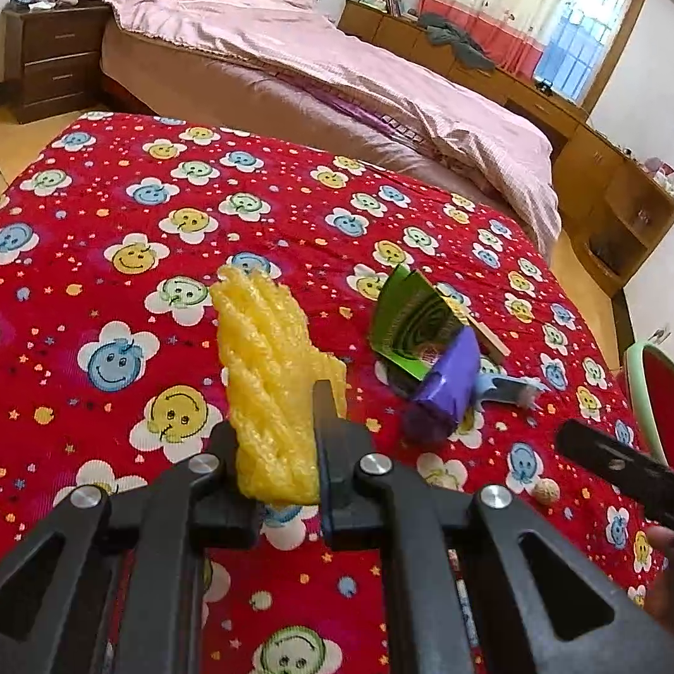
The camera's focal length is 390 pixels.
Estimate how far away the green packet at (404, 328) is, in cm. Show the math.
Actual size ≈ 5.1 cm
Edges: (382, 357), (435, 289)
Size in pixels = √((435 - 382)² + (357 - 289)²) = 86 px
Distance = focal length × actual size / size in pixels = 390 × 5.1 / 86 = 23.1 cm
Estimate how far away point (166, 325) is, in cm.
19.5
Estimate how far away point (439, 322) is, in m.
0.23
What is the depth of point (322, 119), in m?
0.95
